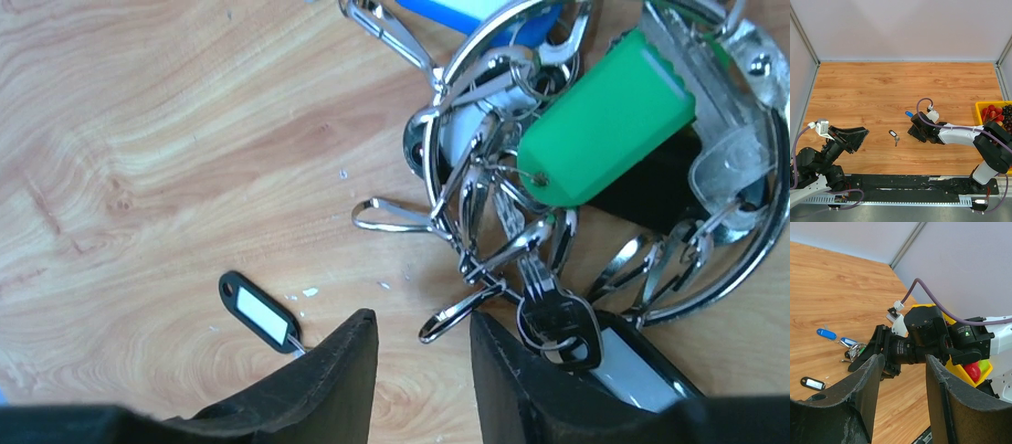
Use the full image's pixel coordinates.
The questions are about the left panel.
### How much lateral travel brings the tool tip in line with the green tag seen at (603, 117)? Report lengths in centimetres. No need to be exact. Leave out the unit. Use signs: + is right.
4

